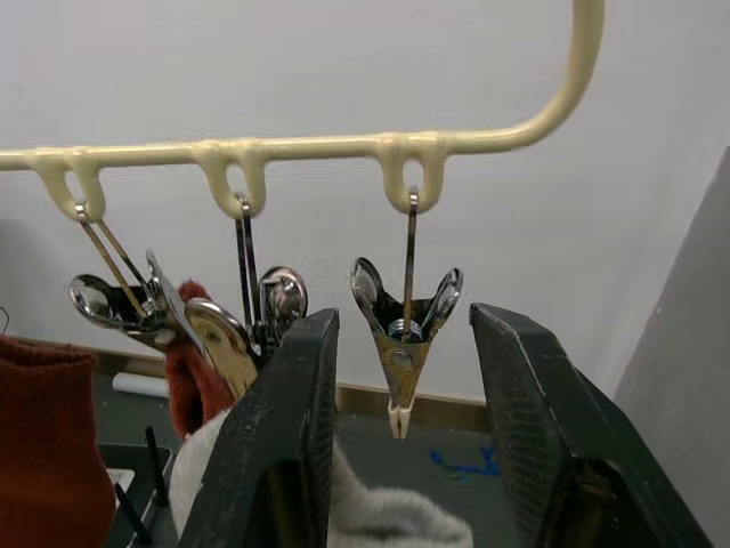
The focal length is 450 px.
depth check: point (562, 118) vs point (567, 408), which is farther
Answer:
point (562, 118)
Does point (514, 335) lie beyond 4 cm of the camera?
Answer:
yes
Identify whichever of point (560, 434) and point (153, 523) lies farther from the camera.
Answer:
point (153, 523)
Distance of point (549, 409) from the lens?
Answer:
approximately 6.5 cm
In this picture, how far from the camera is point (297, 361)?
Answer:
approximately 7.6 cm
